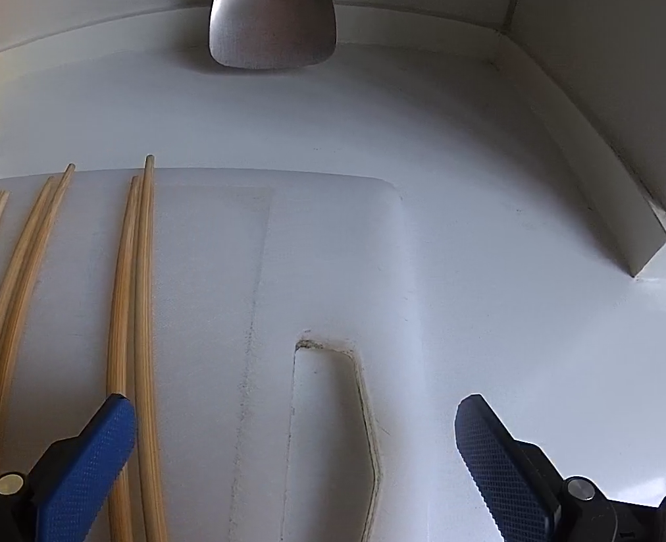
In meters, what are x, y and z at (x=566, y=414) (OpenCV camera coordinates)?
(0.098, 0.057, 0.140)

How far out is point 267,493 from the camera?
4.26 inches

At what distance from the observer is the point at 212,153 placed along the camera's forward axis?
216 millimetres

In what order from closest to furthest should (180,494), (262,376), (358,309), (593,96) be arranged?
(180,494), (262,376), (358,309), (593,96)

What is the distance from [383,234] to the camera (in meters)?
0.18

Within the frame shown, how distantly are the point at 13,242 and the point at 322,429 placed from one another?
6.71 inches

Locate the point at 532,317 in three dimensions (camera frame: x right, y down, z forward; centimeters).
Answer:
(9.1, 2.0, 16.8)

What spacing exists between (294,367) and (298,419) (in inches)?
0.71

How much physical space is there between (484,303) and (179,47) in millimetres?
340

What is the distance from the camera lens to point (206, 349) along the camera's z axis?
0.13m

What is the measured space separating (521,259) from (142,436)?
18.4cm

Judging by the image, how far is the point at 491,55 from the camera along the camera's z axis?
34.5 cm

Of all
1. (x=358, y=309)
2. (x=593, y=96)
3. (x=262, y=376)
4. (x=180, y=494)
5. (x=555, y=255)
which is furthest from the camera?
(x=593, y=96)

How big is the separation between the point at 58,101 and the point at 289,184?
0.24 meters

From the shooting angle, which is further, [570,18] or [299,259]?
[570,18]

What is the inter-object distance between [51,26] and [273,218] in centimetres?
35.8

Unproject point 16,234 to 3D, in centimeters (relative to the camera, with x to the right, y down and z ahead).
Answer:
(-15.7, -2.2, 15.8)

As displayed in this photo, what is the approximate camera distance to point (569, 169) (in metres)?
0.25

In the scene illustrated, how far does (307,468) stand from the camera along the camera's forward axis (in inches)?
4.55

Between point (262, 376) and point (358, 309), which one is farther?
point (358, 309)

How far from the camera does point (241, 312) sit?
5.71 inches

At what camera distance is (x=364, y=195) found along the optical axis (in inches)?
7.48

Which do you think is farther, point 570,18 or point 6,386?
point 570,18
